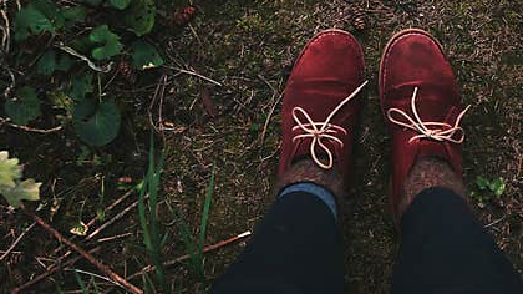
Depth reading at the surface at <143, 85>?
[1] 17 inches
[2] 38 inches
2
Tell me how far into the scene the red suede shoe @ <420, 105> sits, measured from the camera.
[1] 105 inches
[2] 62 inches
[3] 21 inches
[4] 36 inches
4
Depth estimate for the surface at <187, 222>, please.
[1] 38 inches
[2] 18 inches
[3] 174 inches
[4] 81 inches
1
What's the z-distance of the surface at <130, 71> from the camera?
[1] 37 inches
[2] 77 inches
1
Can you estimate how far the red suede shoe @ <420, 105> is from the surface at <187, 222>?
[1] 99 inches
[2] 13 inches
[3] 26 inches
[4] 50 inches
2
